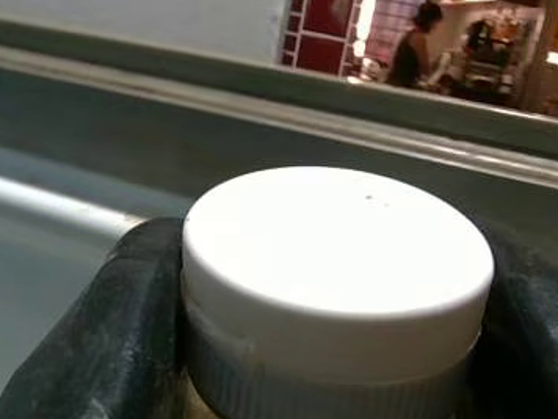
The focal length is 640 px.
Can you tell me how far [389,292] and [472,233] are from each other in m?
0.02

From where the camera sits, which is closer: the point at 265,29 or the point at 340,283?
the point at 340,283

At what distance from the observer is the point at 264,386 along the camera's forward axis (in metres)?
0.07

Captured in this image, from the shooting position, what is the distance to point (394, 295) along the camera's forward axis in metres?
0.07

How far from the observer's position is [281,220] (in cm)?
8.0

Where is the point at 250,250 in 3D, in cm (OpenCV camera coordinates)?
(-0.3, 0.5, 7.3)

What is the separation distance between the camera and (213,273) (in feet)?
0.23

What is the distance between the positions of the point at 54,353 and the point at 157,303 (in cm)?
1.2

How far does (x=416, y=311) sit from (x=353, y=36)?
58.7 cm

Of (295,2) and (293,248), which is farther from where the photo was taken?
(295,2)

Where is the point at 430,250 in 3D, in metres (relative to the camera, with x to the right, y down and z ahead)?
(0.018, 0.005, 0.076)

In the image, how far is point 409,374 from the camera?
0.07 metres

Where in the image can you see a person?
(409, 44)

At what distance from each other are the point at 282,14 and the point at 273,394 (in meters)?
0.60

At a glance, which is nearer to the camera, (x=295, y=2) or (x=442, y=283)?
(x=442, y=283)

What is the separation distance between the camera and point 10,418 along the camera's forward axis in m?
0.06

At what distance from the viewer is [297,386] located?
0.220 ft

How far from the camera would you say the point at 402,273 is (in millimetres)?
71
